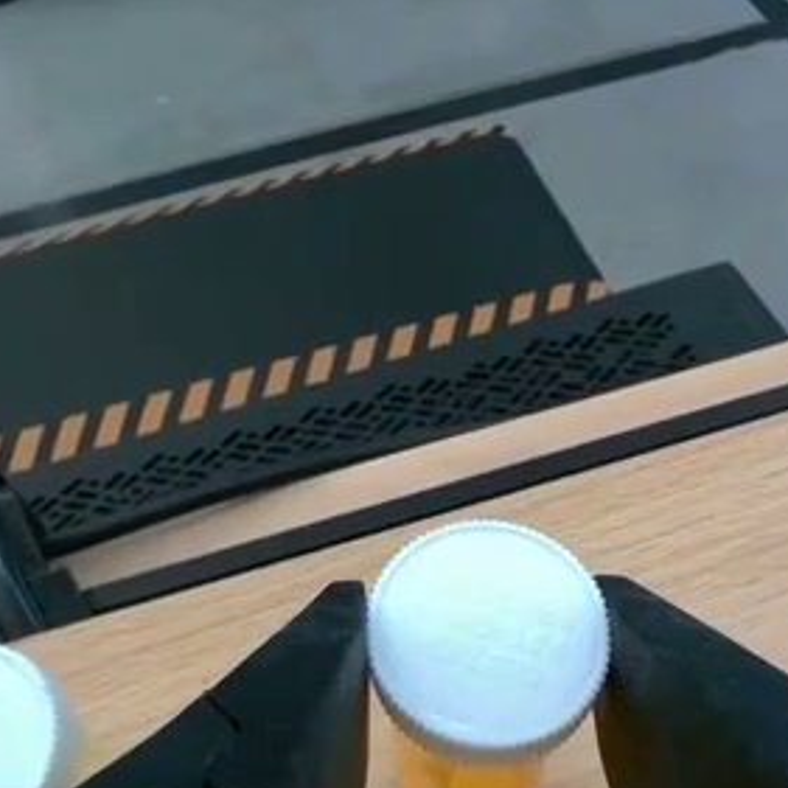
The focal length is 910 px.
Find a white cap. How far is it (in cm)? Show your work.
Location: (489, 637)
Edges: (487, 522), (487, 755)
Apparent span = 755 - 522 = 233 px
True span ≈ 2.6 cm
Distance from the camera = focal length × true span / apparent span = 910 × 2.6 / 233 = 10.2 cm
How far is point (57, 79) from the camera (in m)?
1.99
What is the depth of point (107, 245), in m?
1.65
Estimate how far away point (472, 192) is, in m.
1.65
